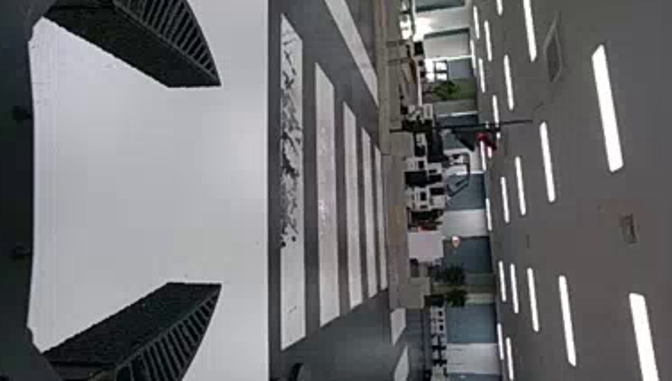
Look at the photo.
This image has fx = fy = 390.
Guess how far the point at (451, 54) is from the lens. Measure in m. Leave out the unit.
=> 11.50
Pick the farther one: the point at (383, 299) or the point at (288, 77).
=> point at (383, 299)
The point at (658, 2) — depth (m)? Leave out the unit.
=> 2.73
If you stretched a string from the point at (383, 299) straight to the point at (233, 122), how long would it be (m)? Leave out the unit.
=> 5.65
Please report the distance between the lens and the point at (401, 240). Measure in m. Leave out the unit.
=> 7.48
